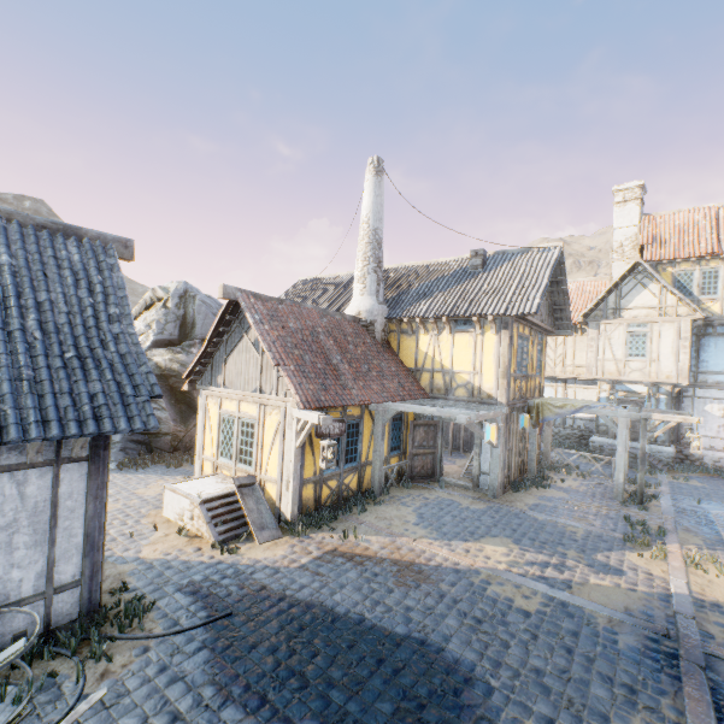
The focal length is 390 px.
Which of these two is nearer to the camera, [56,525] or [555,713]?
[555,713]

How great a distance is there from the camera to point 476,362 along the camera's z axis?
43.4 ft

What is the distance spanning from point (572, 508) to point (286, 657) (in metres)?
10.0

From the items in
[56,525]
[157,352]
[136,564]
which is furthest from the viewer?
[157,352]

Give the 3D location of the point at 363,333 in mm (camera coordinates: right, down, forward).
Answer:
(35, -1063, 14233)

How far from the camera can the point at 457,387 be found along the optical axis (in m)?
13.6

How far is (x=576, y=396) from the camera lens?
22.5m

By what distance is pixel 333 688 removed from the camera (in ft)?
15.6

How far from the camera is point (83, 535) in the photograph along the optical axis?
5.48 m

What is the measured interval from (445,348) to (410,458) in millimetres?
4062

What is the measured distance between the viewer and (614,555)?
892 centimetres

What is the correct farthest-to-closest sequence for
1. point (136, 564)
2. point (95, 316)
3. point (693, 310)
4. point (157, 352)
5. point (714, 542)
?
1. point (693, 310)
2. point (157, 352)
3. point (714, 542)
4. point (136, 564)
5. point (95, 316)

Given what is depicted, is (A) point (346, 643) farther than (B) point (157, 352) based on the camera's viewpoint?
No

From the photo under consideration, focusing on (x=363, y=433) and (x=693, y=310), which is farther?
(x=693, y=310)

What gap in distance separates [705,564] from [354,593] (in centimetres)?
808

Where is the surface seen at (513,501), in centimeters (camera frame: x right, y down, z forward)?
(476, 440, 1224)

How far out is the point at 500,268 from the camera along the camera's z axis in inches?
578

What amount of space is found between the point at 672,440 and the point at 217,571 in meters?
21.5

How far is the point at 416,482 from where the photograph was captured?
1348 centimetres

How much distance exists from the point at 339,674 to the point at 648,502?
12657 mm

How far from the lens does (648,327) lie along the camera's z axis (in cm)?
1903

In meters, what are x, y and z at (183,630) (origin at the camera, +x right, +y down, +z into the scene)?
(-2.58, 3.89, 5.51)

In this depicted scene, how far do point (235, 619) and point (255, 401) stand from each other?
513 cm
